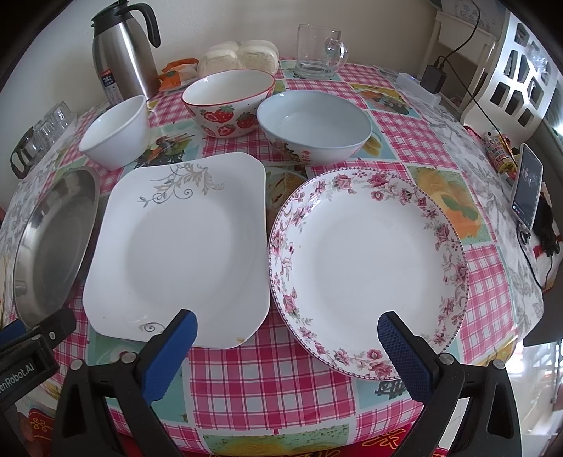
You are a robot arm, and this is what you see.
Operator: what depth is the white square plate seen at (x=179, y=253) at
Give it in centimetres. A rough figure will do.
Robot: around 17 centimetres
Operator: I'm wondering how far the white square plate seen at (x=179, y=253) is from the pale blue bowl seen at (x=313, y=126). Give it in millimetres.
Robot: around 190 millimetres
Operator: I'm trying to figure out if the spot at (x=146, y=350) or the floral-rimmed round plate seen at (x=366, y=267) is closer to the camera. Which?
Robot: the spot at (x=146, y=350)
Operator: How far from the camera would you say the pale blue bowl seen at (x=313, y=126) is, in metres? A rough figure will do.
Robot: around 0.22 metres
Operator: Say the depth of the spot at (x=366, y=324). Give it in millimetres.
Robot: around 147 millimetres
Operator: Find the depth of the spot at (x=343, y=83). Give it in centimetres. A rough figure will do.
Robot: around 35 centimetres
